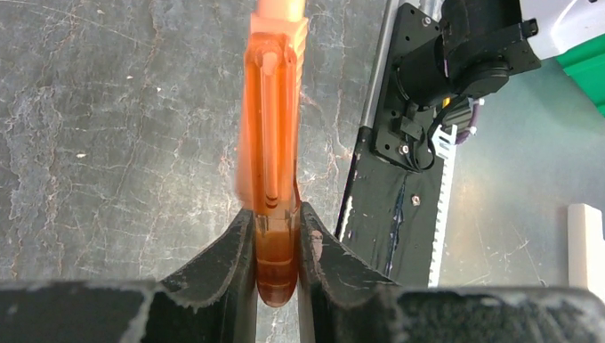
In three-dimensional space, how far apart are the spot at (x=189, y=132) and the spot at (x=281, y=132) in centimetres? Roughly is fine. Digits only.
25
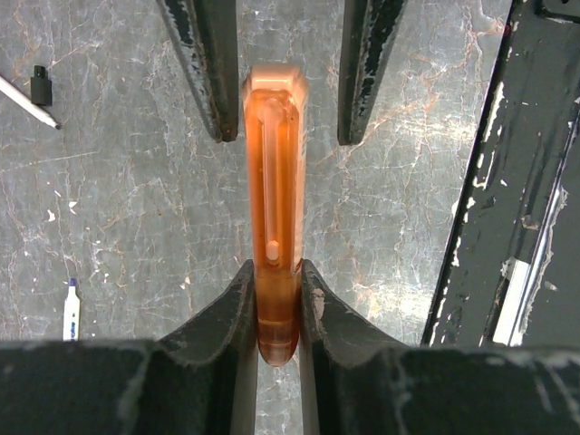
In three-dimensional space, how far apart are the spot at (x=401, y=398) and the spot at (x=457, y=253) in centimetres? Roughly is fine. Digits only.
32
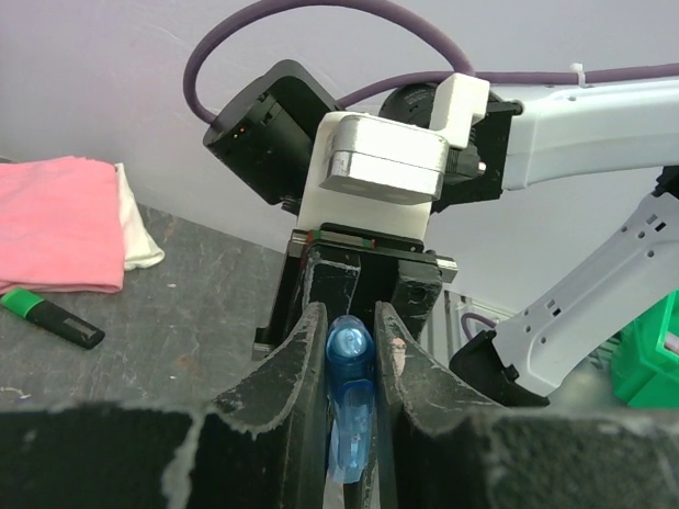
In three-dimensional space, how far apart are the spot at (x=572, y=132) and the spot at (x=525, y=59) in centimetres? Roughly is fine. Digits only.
37
